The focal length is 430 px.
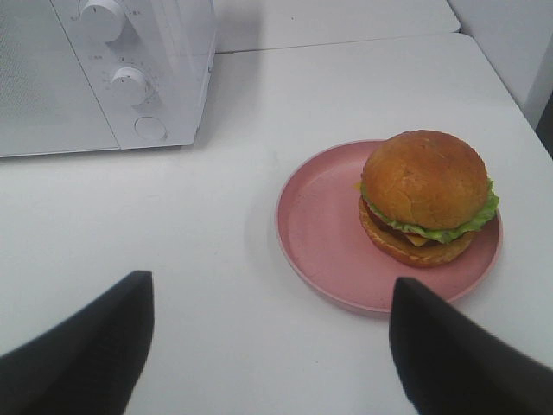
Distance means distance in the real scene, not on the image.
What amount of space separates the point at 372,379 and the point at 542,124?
41.5 cm

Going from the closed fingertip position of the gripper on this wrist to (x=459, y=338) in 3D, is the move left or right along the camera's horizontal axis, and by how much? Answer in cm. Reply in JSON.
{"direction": "right", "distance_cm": 3.6}

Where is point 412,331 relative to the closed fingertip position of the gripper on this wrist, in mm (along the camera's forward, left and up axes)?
(-14, -33, -3)

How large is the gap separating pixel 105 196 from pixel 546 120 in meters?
0.55

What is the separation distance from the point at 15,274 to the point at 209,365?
0.23 meters

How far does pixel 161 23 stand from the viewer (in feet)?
1.42

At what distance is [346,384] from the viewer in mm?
338

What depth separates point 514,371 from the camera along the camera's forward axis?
76 mm

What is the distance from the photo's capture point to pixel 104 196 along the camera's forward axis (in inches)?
19.93

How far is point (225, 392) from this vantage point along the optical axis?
0.34 meters

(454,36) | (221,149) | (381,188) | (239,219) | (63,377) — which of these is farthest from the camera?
(454,36)

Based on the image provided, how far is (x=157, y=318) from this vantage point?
0.39 m

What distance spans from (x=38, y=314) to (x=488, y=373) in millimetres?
431

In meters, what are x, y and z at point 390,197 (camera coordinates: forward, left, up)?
(0.356, -0.094, -0.005)

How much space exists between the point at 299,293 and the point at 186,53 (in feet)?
1.02

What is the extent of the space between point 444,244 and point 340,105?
10.48 inches

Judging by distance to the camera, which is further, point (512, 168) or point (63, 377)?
point (512, 168)

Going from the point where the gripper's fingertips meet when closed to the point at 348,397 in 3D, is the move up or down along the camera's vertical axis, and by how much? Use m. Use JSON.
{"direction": "down", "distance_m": 0.125}

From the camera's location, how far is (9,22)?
422mm

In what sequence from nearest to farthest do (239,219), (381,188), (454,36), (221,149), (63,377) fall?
(63,377)
(381,188)
(239,219)
(221,149)
(454,36)

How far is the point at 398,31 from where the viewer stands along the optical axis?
697 millimetres

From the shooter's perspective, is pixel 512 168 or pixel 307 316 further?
pixel 512 168

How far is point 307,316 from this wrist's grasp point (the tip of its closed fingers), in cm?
27.2

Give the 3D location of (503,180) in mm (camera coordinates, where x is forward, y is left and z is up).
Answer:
(467, -243, 12)

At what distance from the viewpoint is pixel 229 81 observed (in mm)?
649

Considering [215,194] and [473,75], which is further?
[473,75]

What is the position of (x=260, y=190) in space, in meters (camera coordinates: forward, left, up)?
(0.489, 0.018, 0.001)
